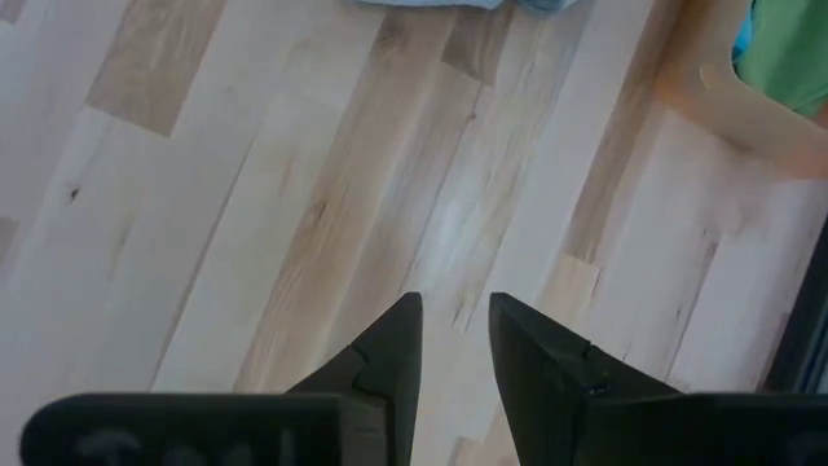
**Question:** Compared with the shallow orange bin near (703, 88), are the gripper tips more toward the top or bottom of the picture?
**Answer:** bottom

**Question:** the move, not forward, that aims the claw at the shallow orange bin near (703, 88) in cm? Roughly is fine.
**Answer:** 18 to the right and 5 up

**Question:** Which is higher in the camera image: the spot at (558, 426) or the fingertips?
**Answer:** the fingertips

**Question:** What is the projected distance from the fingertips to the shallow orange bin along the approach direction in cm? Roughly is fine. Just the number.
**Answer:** 19

